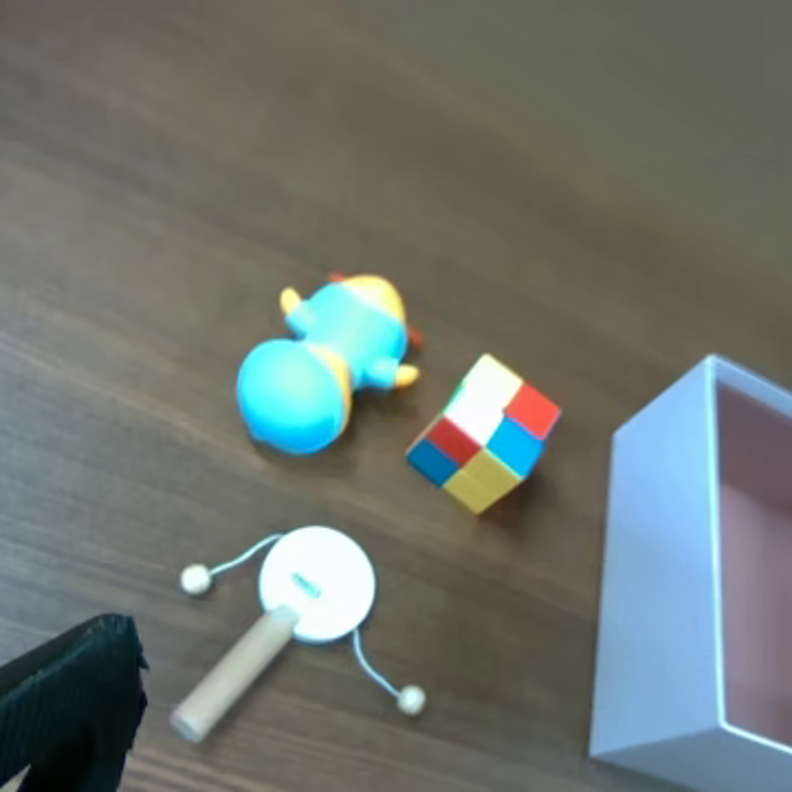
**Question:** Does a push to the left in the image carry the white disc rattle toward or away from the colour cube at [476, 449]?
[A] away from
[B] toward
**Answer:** [A]

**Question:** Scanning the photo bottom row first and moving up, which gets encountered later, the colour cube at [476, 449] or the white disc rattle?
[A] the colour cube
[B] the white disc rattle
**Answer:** [A]

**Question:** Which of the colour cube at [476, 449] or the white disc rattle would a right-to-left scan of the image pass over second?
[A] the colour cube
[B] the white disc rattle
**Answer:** [B]

